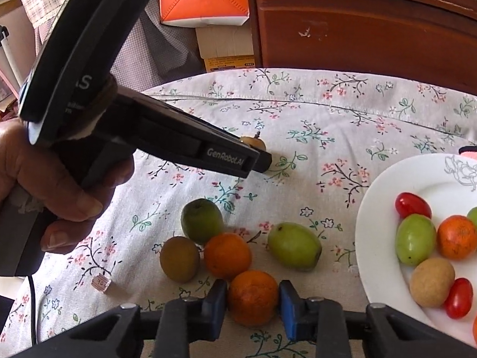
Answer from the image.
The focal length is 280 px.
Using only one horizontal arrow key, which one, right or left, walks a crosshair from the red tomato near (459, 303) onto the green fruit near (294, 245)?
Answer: left
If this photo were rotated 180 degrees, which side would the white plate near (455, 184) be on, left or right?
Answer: left
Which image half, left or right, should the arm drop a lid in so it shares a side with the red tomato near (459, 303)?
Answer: right
